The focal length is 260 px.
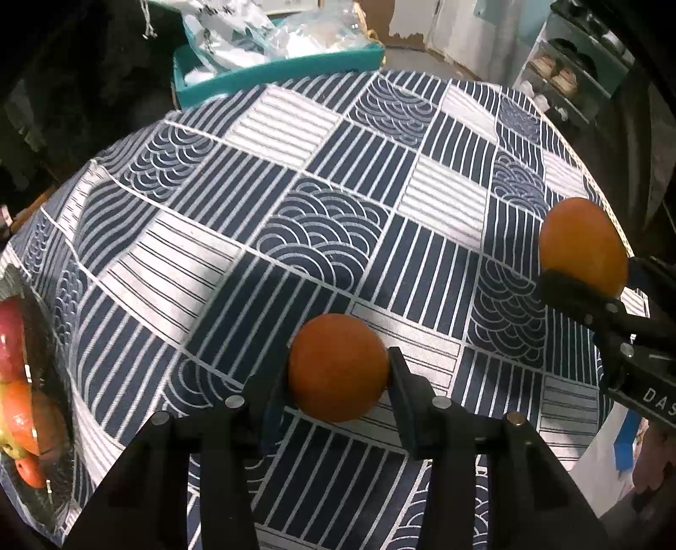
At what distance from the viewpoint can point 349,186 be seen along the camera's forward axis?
17.7 centimetres

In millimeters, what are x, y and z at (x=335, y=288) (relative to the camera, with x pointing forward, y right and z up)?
(151, -1, -2)

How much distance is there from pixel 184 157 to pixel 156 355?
15.0 centimetres

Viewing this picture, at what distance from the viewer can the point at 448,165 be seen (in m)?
0.196

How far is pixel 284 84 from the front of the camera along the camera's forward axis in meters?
0.181

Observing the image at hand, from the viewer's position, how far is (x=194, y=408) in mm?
111

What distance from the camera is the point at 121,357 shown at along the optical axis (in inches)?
4.14

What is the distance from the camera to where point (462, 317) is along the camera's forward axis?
15.2 centimetres

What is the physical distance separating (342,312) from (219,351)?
73mm

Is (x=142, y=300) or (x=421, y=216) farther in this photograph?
(x=421, y=216)

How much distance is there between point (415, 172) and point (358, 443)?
0.195 metres

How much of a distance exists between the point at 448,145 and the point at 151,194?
258 mm

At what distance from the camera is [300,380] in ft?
0.299

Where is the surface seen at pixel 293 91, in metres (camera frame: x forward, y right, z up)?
(0.181, -0.038, 0.172)

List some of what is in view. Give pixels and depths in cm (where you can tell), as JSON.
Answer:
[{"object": "large orange", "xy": [582, 245]}, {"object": "patterned tablecloth", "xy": [295, 203], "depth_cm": 16.7}]

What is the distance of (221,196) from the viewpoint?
16.0 centimetres

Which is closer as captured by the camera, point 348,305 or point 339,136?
point 348,305

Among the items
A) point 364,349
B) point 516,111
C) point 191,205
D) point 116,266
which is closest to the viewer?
point 364,349
